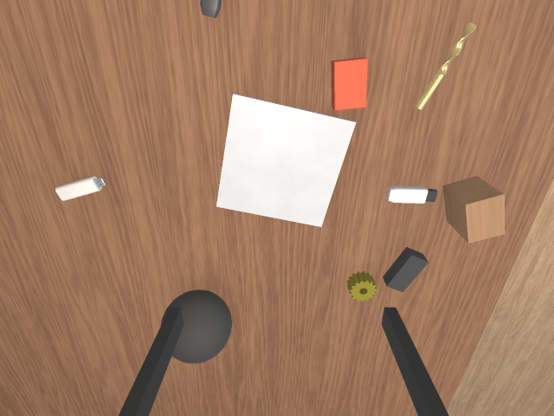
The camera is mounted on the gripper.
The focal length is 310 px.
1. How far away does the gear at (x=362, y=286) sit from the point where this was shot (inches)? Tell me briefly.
13.0 in, roughly.
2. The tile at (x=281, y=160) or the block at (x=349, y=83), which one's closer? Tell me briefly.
That's the block.
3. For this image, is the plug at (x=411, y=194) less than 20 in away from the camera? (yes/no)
Yes.
